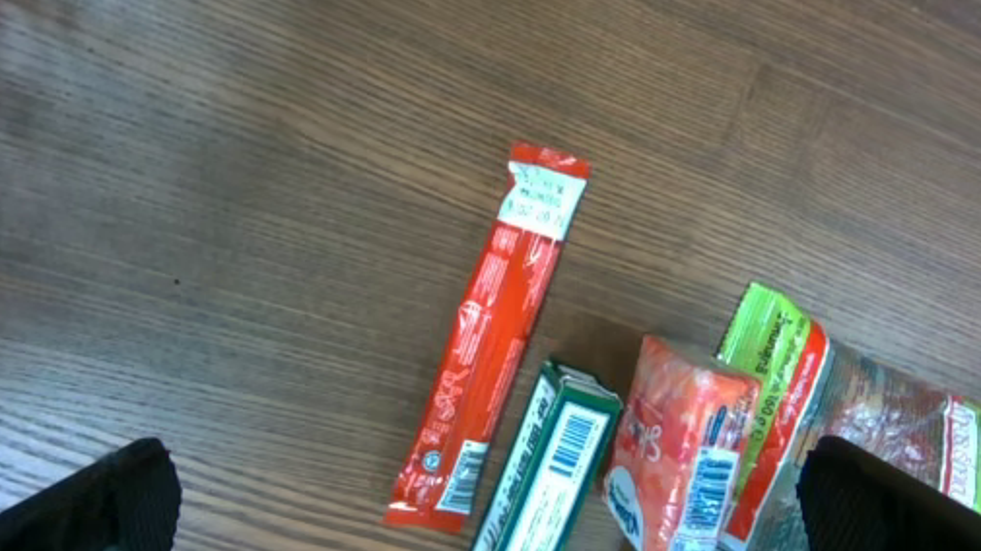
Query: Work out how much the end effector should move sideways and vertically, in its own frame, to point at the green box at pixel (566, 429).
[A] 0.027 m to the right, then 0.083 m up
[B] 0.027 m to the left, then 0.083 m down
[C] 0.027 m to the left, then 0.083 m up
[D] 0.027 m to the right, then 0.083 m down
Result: D
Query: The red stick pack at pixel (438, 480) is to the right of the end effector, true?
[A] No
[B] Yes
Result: A
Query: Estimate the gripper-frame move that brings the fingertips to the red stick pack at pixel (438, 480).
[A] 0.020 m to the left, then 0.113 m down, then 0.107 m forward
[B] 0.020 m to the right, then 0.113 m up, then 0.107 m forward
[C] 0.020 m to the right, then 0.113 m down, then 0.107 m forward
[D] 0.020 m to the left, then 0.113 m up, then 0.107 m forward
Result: A
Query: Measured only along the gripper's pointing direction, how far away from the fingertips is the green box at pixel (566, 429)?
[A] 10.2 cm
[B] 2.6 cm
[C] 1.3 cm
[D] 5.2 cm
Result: A
